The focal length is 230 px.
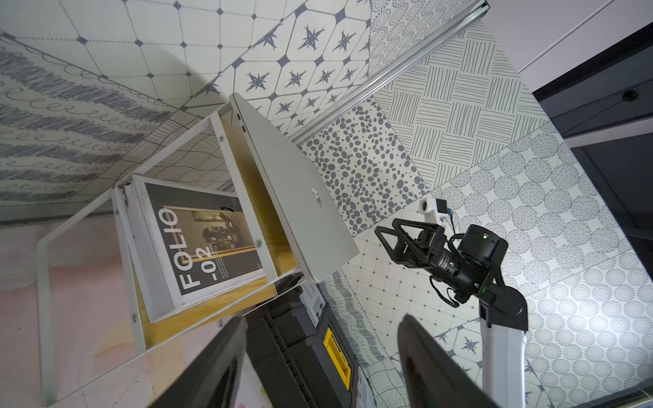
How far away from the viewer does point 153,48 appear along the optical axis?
9.99 inches

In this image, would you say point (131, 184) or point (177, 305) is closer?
point (177, 305)

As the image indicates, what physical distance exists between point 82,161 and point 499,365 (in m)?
0.74

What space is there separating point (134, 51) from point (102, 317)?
37.3cm

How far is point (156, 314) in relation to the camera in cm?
26.5

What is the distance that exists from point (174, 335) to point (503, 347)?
1.711ft

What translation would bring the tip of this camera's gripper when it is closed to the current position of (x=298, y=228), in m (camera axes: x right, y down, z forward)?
(-0.024, -0.023, 0.133)

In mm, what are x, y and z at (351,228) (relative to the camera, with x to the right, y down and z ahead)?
(91, 88, 714)

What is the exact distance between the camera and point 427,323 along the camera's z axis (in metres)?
0.68

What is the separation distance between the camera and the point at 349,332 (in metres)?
0.73

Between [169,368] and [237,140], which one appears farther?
[169,368]

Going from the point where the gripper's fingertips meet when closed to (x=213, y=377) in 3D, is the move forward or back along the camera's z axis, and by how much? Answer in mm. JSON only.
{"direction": "back", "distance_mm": 26}

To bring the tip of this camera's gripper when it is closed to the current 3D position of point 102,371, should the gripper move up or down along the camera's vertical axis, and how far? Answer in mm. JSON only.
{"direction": "down", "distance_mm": 185}

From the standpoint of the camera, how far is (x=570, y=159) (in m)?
0.59

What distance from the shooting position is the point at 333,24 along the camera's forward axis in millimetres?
378

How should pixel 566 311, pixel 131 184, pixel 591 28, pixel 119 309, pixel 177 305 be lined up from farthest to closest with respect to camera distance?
pixel 591 28 → pixel 566 311 → pixel 119 309 → pixel 131 184 → pixel 177 305

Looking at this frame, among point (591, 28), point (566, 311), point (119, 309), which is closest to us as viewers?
point (119, 309)

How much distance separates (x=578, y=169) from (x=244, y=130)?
2.673ft

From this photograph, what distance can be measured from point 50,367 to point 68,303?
0.08 m

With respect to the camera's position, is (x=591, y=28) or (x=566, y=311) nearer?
(x=566, y=311)

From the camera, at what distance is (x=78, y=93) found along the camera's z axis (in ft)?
0.83

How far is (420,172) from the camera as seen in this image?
66.9cm

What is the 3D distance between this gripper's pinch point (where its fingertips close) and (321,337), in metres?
0.54

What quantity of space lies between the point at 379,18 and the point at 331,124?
31.8cm

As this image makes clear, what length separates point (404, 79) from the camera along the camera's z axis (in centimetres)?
67.3

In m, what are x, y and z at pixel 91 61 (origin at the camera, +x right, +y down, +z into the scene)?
(-0.234, -0.130, 0.231)

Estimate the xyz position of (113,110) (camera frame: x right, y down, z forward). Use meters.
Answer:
(-0.267, -0.106, 0.293)
